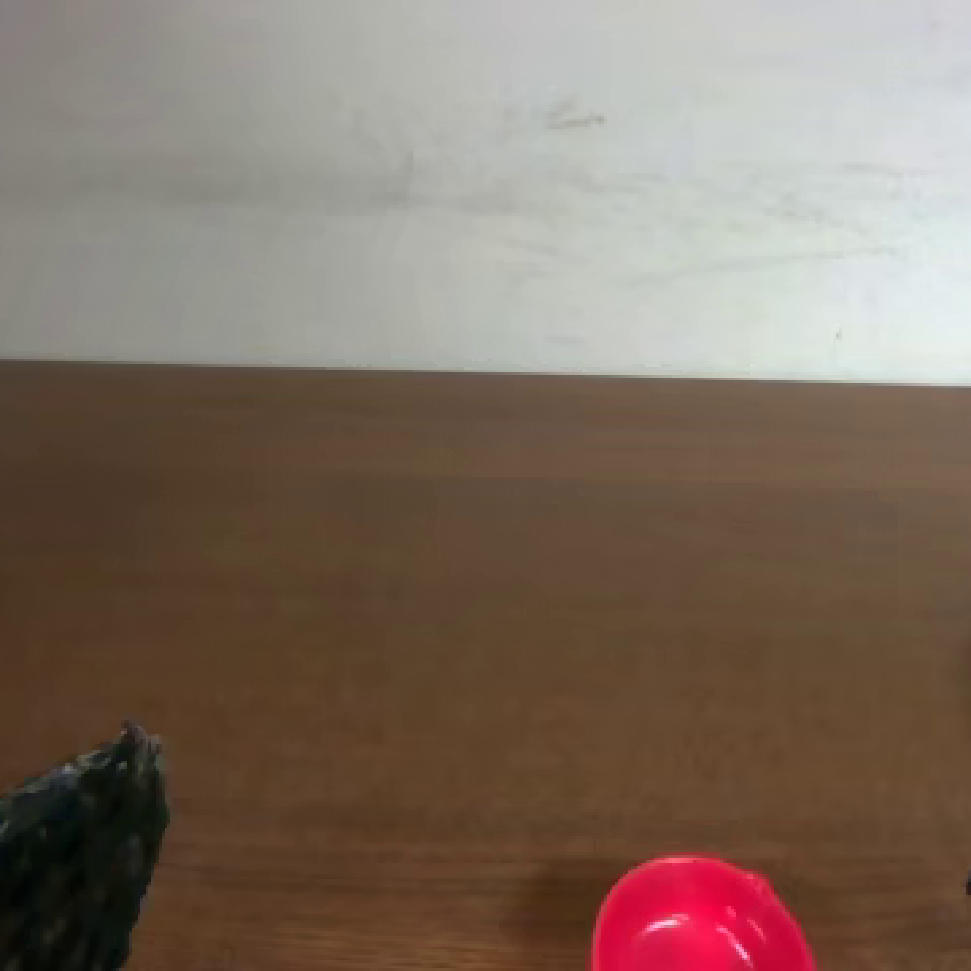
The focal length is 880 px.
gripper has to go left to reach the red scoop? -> Nope
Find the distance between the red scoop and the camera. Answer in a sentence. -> It's 24.6 centimeters away.
